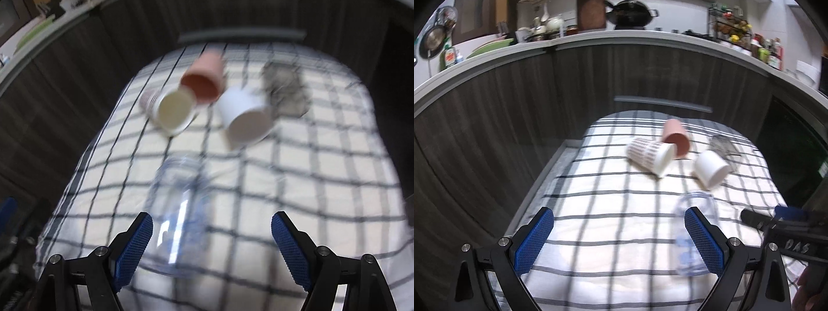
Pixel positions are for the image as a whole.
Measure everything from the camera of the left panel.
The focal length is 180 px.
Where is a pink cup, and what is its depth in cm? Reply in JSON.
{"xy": [205, 79], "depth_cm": 27.4}
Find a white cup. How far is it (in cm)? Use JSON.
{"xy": [245, 113], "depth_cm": 20.3}
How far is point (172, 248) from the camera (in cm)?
19.8
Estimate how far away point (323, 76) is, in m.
0.30
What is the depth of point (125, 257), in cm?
7.2
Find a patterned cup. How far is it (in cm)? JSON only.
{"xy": [174, 110], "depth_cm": 26.7}
